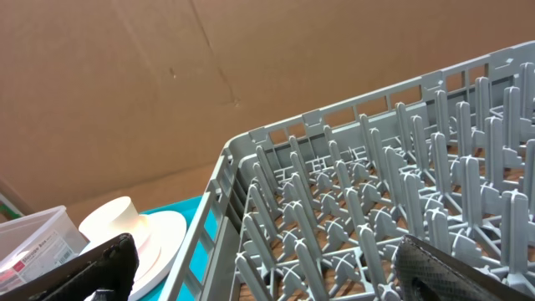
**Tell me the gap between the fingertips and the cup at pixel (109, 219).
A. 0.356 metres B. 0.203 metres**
A. 0.356 metres

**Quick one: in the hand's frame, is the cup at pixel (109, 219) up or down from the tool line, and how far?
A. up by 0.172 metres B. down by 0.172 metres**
B. down by 0.172 metres

